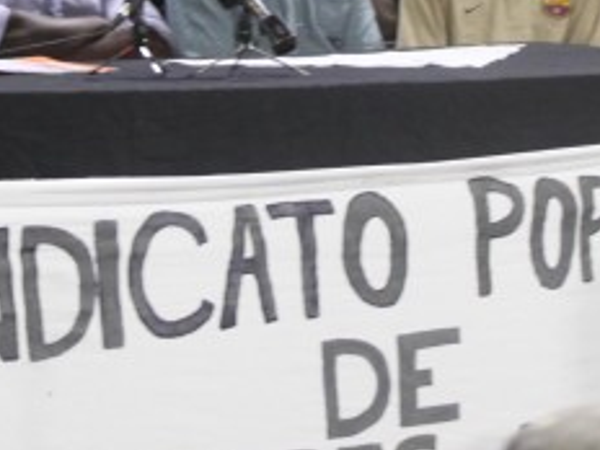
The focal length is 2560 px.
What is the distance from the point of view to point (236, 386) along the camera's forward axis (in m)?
4.59

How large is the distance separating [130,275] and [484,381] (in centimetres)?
78

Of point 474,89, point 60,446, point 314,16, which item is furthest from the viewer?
point 314,16

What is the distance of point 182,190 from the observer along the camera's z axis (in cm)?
455

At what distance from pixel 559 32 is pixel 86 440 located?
9.16ft

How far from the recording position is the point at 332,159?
198 inches

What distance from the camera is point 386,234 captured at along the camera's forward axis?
478 cm

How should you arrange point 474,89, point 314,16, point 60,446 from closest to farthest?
point 60,446 → point 474,89 → point 314,16

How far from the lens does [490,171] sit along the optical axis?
4.92 meters

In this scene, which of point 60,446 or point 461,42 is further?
point 461,42

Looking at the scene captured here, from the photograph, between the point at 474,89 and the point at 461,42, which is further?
the point at 461,42

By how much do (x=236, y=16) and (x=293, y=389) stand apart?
4.85 feet

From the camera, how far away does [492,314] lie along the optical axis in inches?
193

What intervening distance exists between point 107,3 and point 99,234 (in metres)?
1.76

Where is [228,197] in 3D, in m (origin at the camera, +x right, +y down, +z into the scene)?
(-0.13, -0.05, 4.61)

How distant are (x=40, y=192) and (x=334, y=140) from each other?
2.66ft

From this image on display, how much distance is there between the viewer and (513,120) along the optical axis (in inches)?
206

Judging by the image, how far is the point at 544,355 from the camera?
496 centimetres

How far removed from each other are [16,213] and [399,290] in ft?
2.63

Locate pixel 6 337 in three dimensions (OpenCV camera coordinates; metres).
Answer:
(-0.50, 0.19, 4.36)

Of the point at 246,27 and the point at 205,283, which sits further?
the point at 246,27

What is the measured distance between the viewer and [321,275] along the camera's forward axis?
4698mm

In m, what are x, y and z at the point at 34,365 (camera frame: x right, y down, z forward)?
(-0.45, 0.24, 4.38)
